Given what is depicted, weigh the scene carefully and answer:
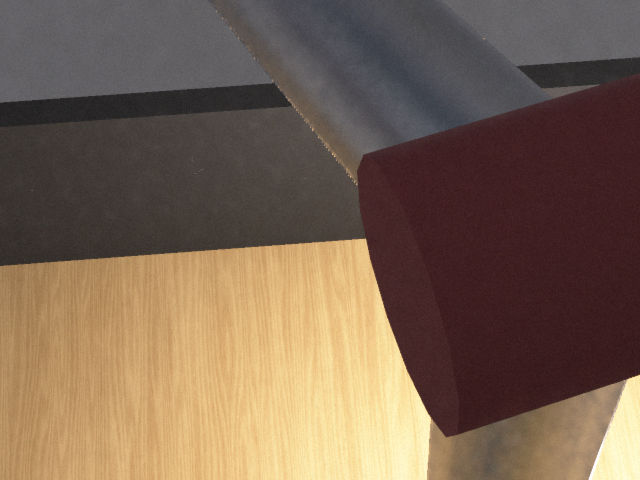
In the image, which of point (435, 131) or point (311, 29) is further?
point (311, 29)

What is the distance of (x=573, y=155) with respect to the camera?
0.30 meters

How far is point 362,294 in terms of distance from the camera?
1.07 metres

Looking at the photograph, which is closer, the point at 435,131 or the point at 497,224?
the point at 497,224

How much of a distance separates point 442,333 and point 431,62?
0.10m

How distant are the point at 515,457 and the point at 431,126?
111 mm

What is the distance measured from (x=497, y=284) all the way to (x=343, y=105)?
10.2cm

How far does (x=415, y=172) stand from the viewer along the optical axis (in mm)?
308

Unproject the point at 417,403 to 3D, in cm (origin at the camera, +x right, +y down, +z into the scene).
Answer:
(8.1, 13.5, 103.0)

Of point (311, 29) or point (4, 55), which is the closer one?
point (311, 29)

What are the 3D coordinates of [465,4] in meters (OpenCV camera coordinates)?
(0.264, -0.427, 2.257)

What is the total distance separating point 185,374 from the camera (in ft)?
3.42

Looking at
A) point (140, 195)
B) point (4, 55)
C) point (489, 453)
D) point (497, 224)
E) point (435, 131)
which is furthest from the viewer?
point (4, 55)

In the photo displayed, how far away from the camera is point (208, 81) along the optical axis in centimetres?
219.2

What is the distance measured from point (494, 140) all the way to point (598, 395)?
0.09 metres

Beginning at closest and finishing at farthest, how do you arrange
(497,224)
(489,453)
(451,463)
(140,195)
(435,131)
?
(497,224) < (435,131) < (489,453) < (451,463) < (140,195)

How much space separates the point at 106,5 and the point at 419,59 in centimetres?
197.6

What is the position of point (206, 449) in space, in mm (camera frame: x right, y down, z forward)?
(-93, 171, 1015)

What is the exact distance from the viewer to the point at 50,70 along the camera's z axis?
220.2 cm

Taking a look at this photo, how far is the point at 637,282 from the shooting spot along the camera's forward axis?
0.982ft

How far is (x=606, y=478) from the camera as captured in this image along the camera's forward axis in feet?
3.29

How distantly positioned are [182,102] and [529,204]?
1.967ft

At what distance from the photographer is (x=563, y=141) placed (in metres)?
0.31
